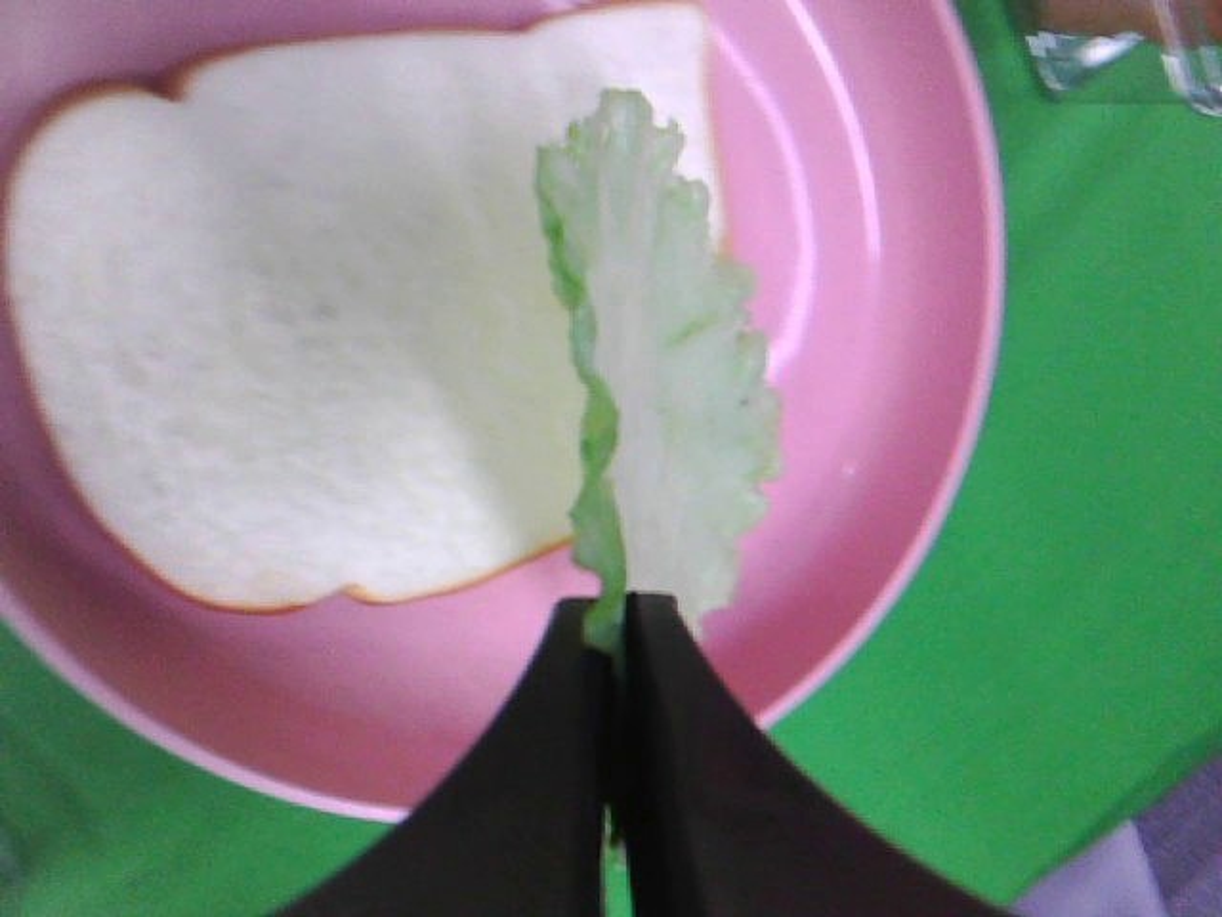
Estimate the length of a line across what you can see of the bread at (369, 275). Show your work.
Actual size: about 10.0 cm
Opposite edges: (343, 40), (405, 598)
Apparent size = sqrt((405 - 343)^2 + (598 - 40)^2) = 561 px
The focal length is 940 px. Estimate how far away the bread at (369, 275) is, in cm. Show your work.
Distance from the camera = focal length * actual size / apparent size = 940 * 10.0 / 561 = 16.8 cm
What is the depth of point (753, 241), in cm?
21.5
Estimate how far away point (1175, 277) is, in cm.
27.5
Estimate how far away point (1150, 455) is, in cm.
28.2
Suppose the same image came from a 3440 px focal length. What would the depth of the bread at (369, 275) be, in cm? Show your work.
Distance from the camera = focal length * actual size / apparent size = 3440 * 10.0 / 561 = 61.3 cm
